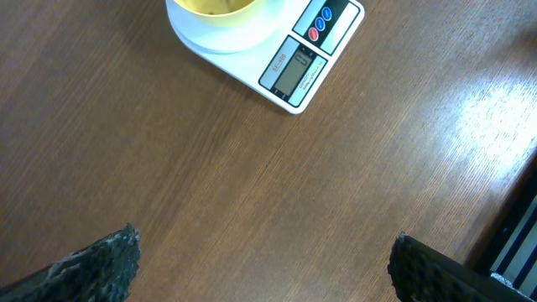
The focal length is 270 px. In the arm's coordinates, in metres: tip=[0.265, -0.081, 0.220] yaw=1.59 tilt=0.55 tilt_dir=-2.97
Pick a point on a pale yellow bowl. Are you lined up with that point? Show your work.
Pale yellow bowl: at (224, 16)
Where the gripper would land: (286, 196)
Offset right in the picture ≈ -0.057 m
Offset up in the picture ≈ 0.176 m
Picture right, in the arm's axes = (cos(yaw), sin(yaw)) = (cos(1.59), sin(1.59)) = (-0.019, 1.000)
Picture up, in the arm's axes = (-sin(yaw), cos(yaw)) = (-1.000, -0.019)
Move = offset right × picture right + offset up × picture up = -0.057 × (-0.019, 1.000) + 0.176 × (-1.000, -0.019) = (-0.175, -0.060) m
Goal = tip + move = (0.265, -0.081) + (-0.175, -0.060) = (0.090, -0.141) m
Distance to move = √((-0.175)² + (-0.060)²) = 0.185 m
Lined up (within 0.02 m)? 0.185 ≥ 0.02, so no
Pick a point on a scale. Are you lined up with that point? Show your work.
Scale: at (278, 51)
Where the gripper would land: (286, 196)
Offset right in the picture ≈ -0.008 m
Offset up in the picture ≈ 0.167 m
Picture right, in the arm's axes = (cos(yaw), sin(yaw)) = (cos(1.59), sin(1.59)) = (-0.019, 1.000)
Picture up, in the arm's axes = (-sin(yaw), cos(yaw)) = (-1.000, -0.019)
Move = offset right × picture right + offset up × picture up = -0.008 × (-0.019, 1.000) + 0.167 × (-1.000, -0.019) = (-0.167, -0.011) m
Goal = tip + move = (0.265, -0.081) + (-0.167, -0.011) = (0.098, -0.092) m
Distance to move = √((-0.167)² + (-0.011)²) = 0.167 m
Lined up (within 0.02 m)? 0.167 ≥ 0.02, so no
